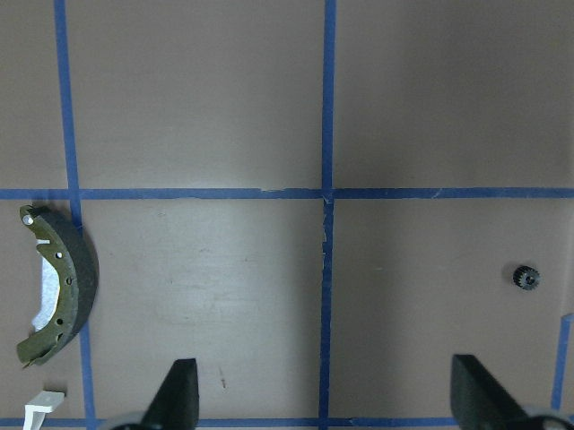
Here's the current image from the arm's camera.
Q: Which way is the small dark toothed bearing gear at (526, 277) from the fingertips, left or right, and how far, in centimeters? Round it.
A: I'd say 22 centimeters right.
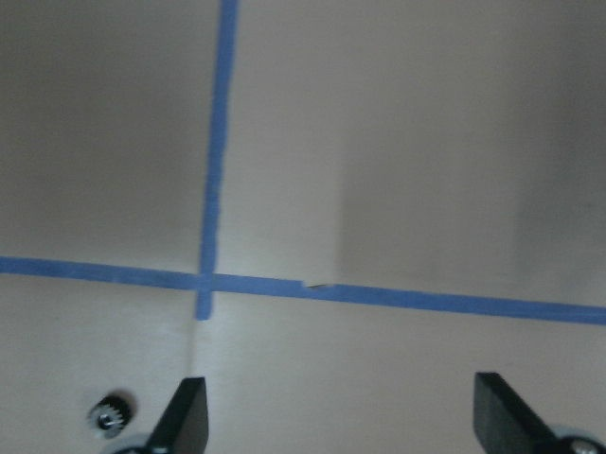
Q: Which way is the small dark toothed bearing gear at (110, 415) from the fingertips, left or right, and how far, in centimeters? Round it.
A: I'd say 13 centimeters left.
